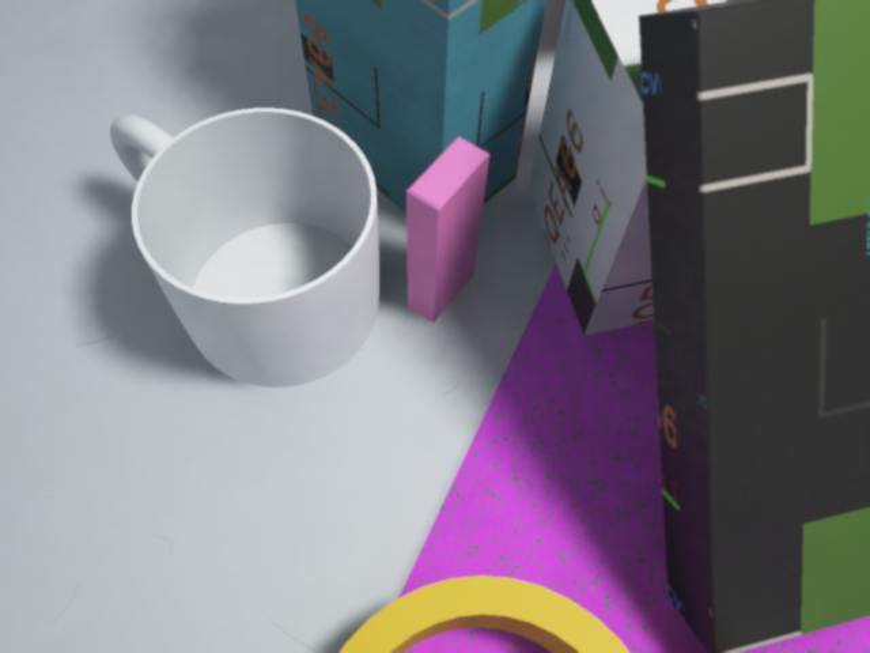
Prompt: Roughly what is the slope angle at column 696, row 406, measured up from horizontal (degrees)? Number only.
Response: 90

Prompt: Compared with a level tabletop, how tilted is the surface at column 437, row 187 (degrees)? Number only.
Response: 0

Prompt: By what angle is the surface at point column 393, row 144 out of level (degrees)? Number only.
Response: 90

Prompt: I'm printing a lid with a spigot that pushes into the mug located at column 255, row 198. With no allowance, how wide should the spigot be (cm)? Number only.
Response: 7.0

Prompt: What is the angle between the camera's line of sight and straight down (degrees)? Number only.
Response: 29

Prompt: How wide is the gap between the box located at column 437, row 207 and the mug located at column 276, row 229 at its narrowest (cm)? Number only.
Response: 0.9

